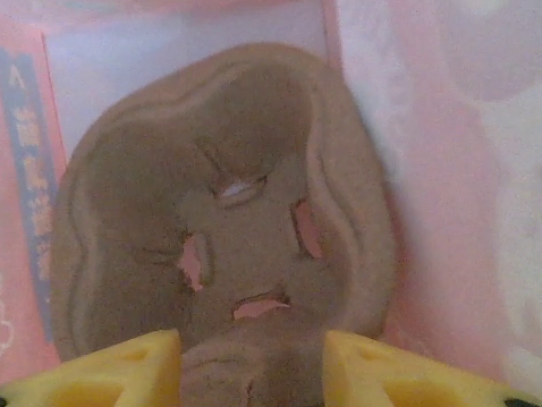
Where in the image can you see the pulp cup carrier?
(226,236)

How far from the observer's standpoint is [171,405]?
0.277 feet

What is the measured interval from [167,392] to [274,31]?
13.6 cm

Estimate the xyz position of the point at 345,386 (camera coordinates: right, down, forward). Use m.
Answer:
(0.012, 0.031, 0.076)

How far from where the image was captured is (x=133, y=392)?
67mm

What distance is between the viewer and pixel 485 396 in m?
0.068

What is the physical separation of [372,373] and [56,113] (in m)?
0.156

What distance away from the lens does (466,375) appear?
74mm

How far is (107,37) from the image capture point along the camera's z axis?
16.8 centimetres

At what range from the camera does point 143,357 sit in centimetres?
7.9

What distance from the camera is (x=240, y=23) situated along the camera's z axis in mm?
169

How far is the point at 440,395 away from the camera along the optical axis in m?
0.072

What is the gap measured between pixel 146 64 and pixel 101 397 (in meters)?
0.133

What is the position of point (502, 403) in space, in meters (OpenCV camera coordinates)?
(0.034, 0.029, 0.066)
